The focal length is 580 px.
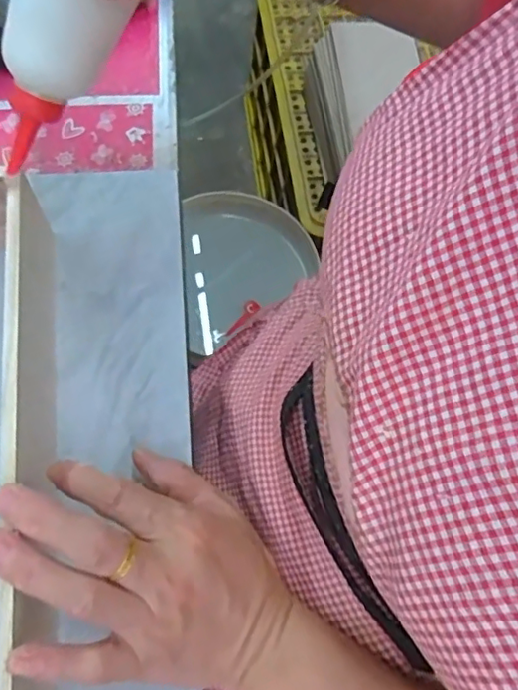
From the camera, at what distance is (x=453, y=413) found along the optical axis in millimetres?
185

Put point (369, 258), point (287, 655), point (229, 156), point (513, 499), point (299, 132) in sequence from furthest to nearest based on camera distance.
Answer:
point (229, 156), point (299, 132), point (287, 655), point (369, 258), point (513, 499)

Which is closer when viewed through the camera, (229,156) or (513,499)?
(513,499)

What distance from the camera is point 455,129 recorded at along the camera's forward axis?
0.656 feet

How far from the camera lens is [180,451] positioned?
1.246 feet

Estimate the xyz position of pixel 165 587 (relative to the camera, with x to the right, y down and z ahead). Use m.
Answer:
(-0.045, 0.114, 0.289)

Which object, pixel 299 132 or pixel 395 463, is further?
pixel 299 132

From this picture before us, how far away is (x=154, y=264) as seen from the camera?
424 mm

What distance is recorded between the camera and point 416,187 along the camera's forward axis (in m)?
0.209

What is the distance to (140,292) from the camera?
41.5cm

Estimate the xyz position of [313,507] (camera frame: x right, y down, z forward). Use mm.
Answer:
(31, 93, 352)

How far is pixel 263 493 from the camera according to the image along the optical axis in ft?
1.253

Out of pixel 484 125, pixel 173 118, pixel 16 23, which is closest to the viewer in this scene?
pixel 484 125

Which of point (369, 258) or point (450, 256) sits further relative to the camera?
point (369, 258)

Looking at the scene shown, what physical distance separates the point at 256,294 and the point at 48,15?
41.51 inches

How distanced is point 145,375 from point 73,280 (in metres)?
0.088

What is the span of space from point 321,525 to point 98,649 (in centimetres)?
13.4

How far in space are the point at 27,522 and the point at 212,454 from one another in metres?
0.179

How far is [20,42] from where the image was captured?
272mm

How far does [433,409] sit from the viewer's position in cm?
19.1

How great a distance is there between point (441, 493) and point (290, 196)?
0.822 m

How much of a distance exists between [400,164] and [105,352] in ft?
0.827

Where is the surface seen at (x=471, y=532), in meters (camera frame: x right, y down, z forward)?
(0.061, 0.053, 0.176)
